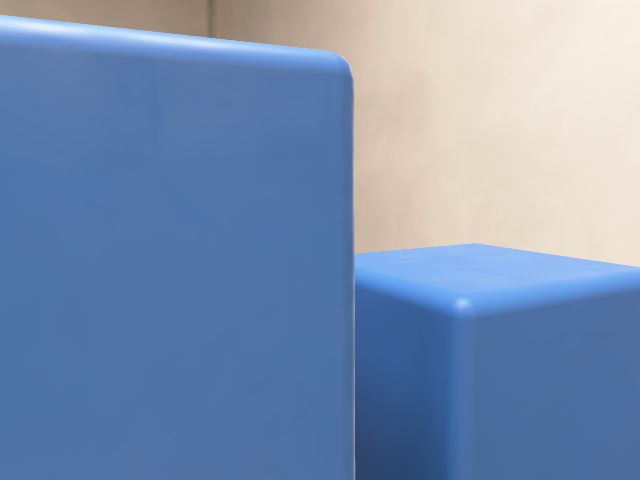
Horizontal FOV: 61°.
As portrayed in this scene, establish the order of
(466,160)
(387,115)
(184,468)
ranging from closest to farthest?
(184,468) < (466,160) < (387,115)

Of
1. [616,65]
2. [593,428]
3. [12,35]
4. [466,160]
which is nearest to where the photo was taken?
[12,35]

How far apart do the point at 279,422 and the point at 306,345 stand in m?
0.04

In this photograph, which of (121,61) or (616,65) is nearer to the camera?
(121,61)

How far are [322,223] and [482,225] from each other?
136.9cm

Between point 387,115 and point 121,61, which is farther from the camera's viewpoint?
point 387,115

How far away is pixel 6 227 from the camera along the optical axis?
0.632 feet

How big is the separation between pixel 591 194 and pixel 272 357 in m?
1.19

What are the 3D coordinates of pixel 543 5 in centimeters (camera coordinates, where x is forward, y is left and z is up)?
(131.6, -53.8, 56.5)

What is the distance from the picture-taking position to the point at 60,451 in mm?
208

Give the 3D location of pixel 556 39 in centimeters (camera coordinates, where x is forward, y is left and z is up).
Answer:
(129.0, -55.9, 47.4)

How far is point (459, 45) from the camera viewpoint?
5.172 feet

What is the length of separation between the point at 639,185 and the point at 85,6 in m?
3.19

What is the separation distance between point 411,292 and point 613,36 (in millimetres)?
1070

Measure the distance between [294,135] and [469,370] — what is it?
199mm

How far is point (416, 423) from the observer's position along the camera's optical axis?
0.39 meters

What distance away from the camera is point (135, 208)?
21.2 cm

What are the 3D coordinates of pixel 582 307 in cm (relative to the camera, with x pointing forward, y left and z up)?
(39.1, -18.8, -4.8)

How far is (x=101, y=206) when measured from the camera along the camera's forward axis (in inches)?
8.13

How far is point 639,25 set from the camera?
1.12 meters

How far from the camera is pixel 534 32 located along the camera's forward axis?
1.34 metres

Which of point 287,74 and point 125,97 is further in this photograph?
point 287,74

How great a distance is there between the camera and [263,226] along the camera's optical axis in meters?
0.24
